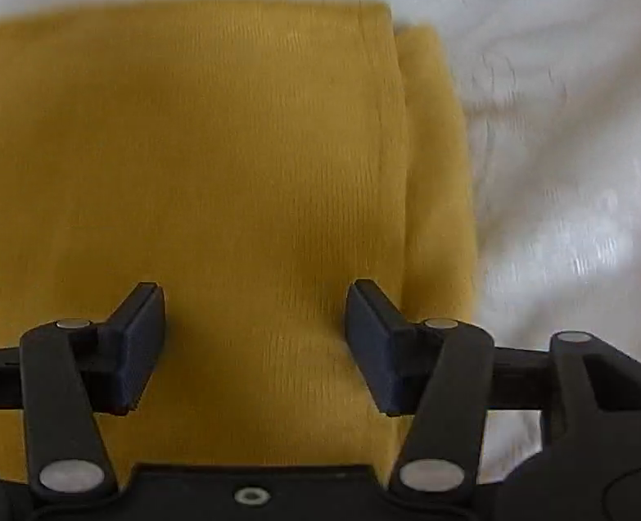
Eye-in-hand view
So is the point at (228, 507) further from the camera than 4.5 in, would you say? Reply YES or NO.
NO.
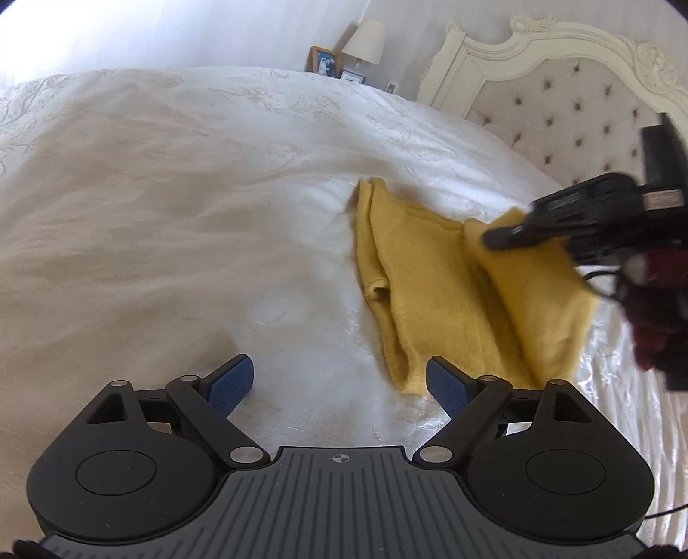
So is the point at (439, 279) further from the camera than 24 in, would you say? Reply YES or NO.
NO.
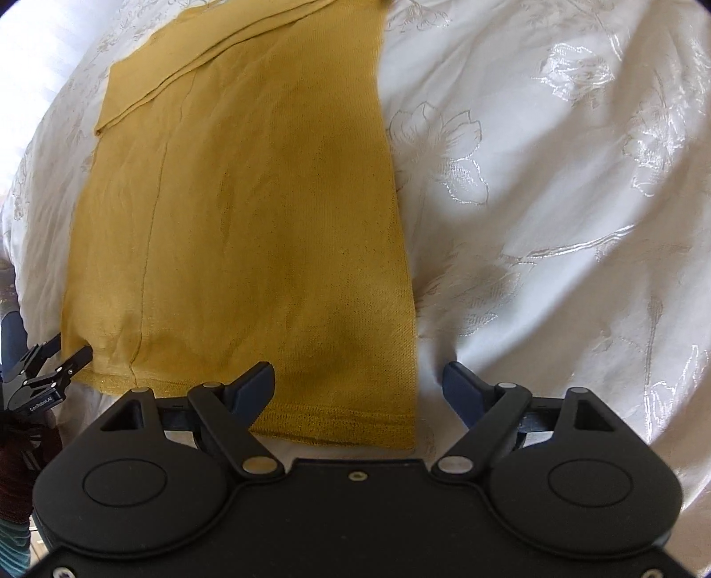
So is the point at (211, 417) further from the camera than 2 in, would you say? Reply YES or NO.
YES.
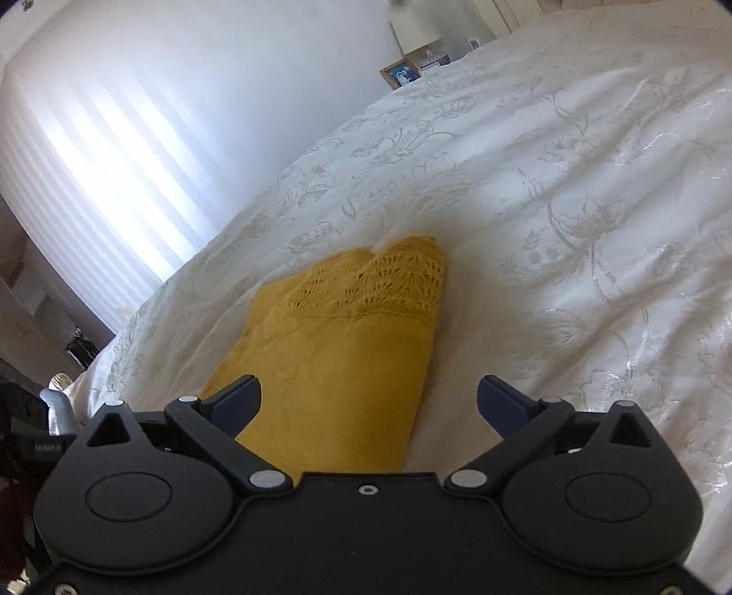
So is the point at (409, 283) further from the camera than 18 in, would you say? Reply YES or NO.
NO.
